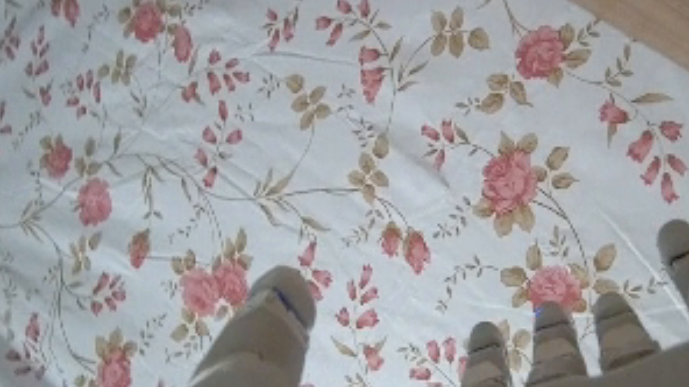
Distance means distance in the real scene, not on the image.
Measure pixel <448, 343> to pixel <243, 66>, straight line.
Roughly 38.9 cm in a straight line.
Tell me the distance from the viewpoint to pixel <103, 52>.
Close to 78.1 cm.
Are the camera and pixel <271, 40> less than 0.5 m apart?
No.
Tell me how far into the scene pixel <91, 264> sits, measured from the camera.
Maybe 75.6 cm.
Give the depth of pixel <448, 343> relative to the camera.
The depth is 51.3 cm.
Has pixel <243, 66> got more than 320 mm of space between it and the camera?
Yes.
